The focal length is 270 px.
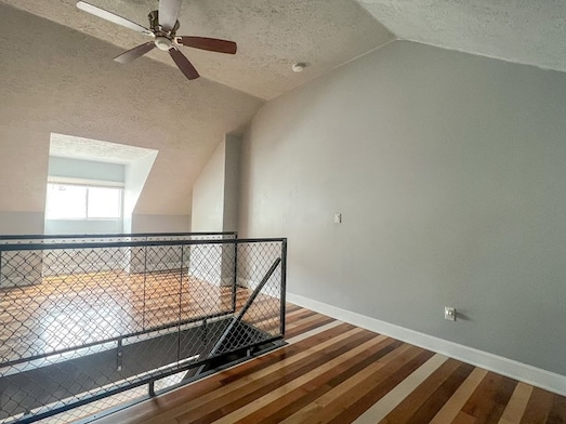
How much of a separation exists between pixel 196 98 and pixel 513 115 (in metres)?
3.49

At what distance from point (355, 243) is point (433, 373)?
1379 millimetres

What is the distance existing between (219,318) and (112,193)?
4576 millimetres

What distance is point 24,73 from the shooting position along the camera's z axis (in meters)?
2.73

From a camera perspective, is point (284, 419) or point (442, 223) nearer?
point (284, 419)

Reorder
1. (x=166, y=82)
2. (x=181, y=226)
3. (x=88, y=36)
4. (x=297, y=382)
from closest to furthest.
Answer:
(x=297, y=382), (x=88, y=36), (x=166, y=82), (x=181, y=226)

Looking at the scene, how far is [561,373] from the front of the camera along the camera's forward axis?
7.00 feet

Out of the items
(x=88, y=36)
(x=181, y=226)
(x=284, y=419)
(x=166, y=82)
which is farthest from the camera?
(x=181, y=226)

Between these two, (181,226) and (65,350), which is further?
(181,226)

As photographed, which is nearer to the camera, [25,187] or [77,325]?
[77,325]

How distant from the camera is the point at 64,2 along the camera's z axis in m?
2.22

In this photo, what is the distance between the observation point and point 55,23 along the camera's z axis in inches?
97.1

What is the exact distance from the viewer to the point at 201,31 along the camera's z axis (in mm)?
2650

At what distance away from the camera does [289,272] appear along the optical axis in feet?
12.7

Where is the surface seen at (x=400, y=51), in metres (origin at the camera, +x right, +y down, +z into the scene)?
(1.20, -1.67, 2.98)

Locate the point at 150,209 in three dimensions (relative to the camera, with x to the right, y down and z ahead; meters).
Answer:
(-2.81, -0.05, 5.56)

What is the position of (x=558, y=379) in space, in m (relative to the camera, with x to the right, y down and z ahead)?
(1.96, 1.20, 2.13)

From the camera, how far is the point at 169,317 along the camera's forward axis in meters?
3.14

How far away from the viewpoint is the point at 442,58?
272 cm

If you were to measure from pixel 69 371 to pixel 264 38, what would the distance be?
12.6 feet

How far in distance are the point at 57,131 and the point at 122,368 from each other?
10.4ft

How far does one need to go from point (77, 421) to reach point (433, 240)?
3001mm

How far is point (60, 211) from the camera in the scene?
5.40 meters
